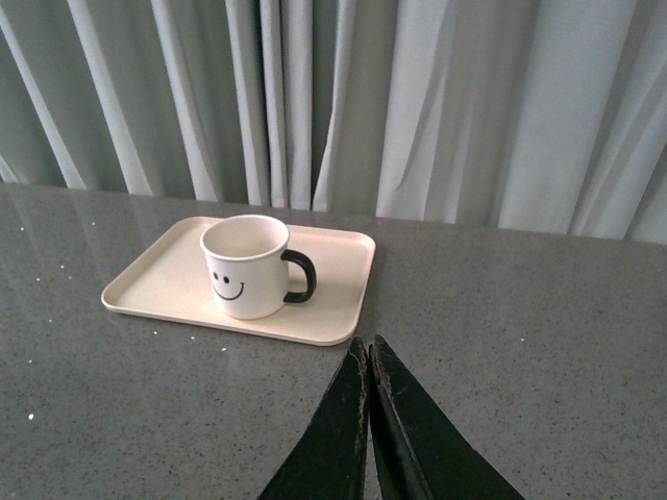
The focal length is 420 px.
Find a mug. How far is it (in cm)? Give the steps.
Pixel: (244, 247)
Opposite edges: (247, 215), (271, 313)
Span in the image = √((271 − 247)² + (313 − 215)²) = 101 px
Physical span ≈ 11.7 cm
Distance from the camera = focal length × physical span ÷ span in the image = 420 × 11.7 ÷ 101 = 48.7 cm
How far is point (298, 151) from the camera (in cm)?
63.7
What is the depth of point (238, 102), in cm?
62.0
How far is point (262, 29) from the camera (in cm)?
55.8
